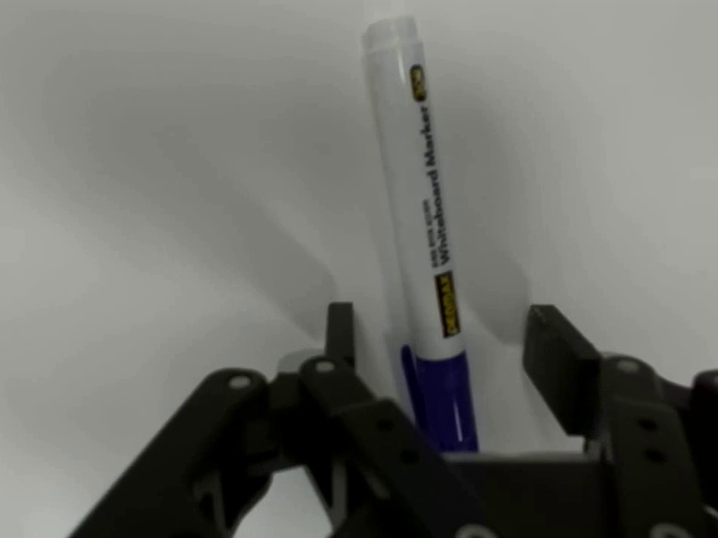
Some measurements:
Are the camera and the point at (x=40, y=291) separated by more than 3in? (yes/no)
yes
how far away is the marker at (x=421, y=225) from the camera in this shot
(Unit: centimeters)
15.9
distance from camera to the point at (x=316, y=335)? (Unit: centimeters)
17.7
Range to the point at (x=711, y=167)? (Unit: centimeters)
16.5
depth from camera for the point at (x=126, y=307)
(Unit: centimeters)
17.4
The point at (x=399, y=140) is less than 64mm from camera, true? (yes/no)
no
